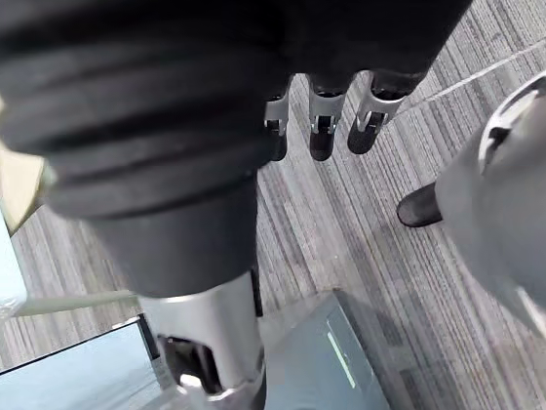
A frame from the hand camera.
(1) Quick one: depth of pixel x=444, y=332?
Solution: 51.9cm
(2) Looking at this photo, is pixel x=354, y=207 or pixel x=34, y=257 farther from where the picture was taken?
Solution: pixel x=34, y=257
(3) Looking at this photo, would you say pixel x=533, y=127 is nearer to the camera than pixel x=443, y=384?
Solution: yep
